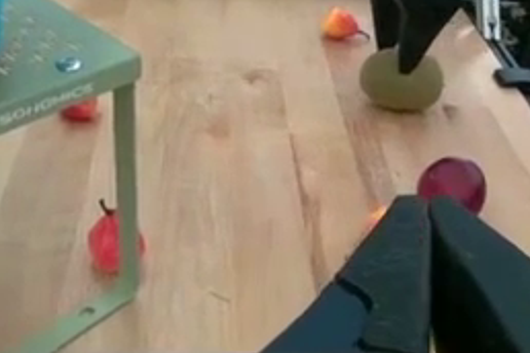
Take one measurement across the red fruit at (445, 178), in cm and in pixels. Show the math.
Real span ≈ 4.3 cm
Edges: (423, 172), (486, 190)
Span in pixels = √((486 − 423)² + (190 − 172)²) = 66 px
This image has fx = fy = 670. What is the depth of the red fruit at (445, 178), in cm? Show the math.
Distance = focal length × real span / span in pixels = 670 × 4.3 / 66 = 43.7 cm
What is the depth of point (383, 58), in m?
0.56
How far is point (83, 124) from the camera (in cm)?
48.5
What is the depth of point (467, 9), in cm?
79.4
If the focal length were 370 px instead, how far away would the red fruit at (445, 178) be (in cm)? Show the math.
Distance = focal length × real span / span in pixels = 370 × 4.3 / 66 = 24.1 cm
